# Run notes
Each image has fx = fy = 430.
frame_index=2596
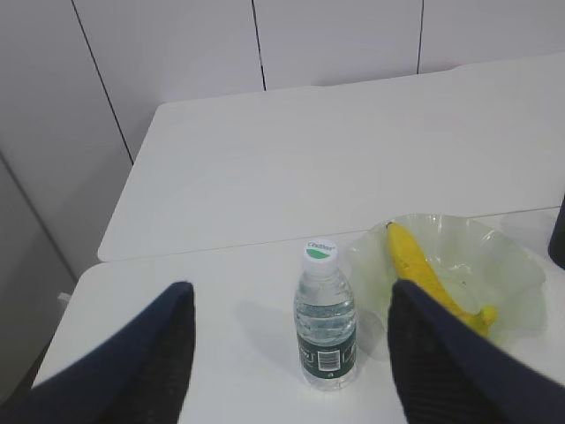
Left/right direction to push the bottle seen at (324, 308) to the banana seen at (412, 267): right.
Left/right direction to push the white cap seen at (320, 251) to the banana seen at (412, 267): right.
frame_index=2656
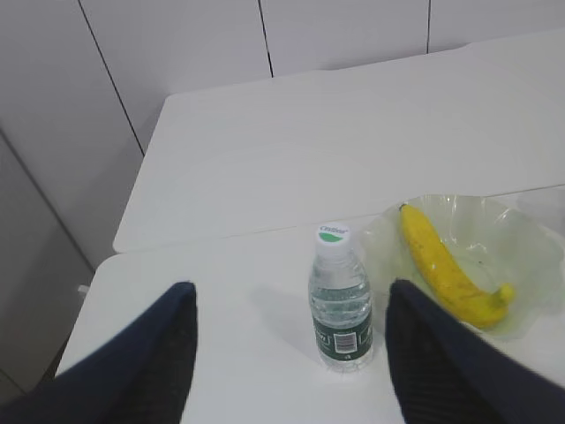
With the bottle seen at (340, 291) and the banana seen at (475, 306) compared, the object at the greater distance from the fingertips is the banana.
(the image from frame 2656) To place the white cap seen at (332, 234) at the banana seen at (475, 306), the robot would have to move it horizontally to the right in the image.
